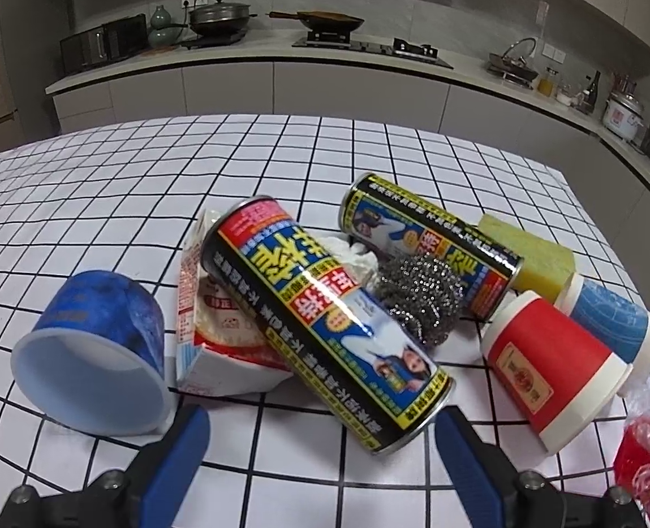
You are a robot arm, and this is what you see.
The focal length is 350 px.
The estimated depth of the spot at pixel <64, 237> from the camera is 26.6 cm.
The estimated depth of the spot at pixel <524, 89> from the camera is 142.8 cm.
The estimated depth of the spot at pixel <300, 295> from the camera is 13.7 cm.
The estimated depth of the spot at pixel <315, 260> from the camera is 14.7 cm.
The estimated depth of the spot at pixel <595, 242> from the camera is 34.4 cm.
